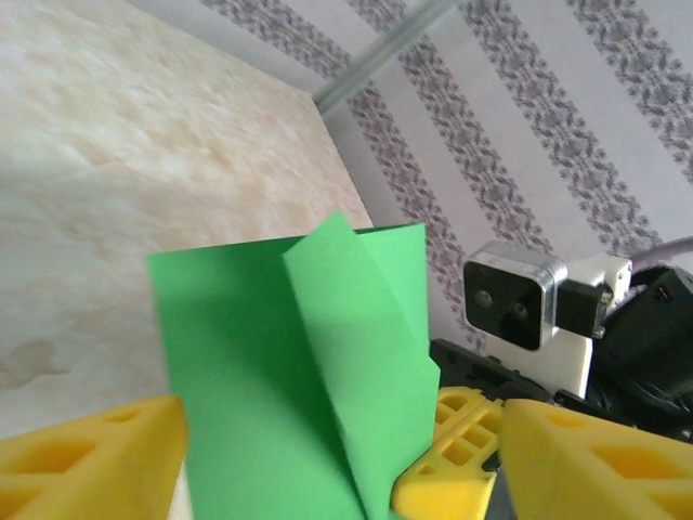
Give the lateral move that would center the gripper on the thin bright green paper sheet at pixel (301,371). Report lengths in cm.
left by 1.2 cm
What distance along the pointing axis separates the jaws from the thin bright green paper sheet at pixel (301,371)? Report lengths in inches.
~1.1 in
